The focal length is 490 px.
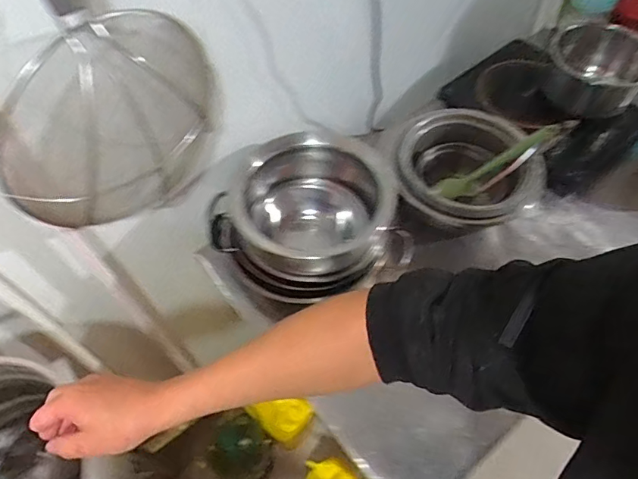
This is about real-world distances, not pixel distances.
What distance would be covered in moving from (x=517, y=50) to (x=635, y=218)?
0.48m

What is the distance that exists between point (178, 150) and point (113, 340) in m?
0.44

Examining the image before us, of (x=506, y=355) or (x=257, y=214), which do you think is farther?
(x=257, y=214)

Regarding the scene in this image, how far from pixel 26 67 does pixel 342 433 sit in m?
0.64

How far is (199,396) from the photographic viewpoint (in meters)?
0.46

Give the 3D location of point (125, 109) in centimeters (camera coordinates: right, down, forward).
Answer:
(-21.7, -14.6, 54.8)

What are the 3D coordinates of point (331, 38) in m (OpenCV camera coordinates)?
(0.021, -0.335, 0.814)

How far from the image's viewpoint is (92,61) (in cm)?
50.5

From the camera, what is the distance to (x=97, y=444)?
455mm

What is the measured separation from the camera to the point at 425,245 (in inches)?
36.32

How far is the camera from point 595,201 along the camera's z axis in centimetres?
101.4

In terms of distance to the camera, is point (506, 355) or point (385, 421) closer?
point (506, 355)

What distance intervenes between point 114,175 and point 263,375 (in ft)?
1.05

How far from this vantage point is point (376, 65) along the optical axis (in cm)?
86.6

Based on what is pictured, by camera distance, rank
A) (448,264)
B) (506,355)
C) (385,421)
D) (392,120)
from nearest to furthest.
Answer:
(506,355)
(385,421)
(448,264)
(392,120)

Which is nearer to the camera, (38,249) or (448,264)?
(38,249)

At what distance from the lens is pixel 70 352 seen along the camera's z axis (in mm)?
913

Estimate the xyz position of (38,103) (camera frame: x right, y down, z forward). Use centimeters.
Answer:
(-33.2, -16.1, 57.9)

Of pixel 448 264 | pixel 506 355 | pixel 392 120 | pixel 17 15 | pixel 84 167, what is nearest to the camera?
pixel 506 355

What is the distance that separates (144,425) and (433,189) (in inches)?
25.53

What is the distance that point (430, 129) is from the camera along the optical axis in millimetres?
913

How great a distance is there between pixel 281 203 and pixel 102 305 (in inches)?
15.36

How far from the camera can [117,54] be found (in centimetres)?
51.8
